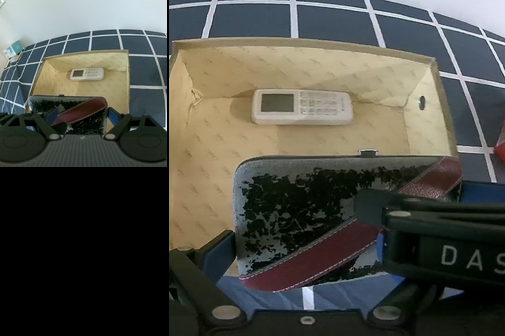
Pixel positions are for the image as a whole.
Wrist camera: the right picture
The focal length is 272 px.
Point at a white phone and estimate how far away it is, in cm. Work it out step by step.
Location: (302, 107)
Edges: (251, 107), (352, 107)
Apparent span = 352 - 251 = 101 px
Real span ≈ 12.8 cm
Distance = focal length × real span / apparent span = 272 × 12.8 / 101 = 34.5 cm
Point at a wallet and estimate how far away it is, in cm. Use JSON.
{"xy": [318, 215], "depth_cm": 13.3}
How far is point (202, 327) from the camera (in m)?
0.054
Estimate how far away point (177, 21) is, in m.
0.397
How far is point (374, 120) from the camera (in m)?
0.360
